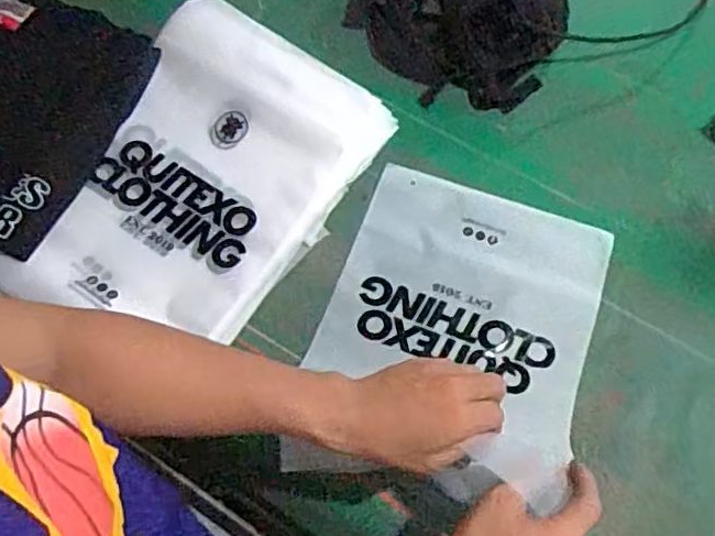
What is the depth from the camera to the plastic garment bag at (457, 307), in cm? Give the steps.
Opposite edges: (537, 209), (448, 496)
Actual size across the view ≈ 27.8 cm
Size in the image = √((537 − 448)² + (496 − 209)²) = 300 px
Focal length ≈ 660 px
Depth = focal length × actual size ÷ size in the image = 660 × 27.8 ÷ 300 = 61.2 cm
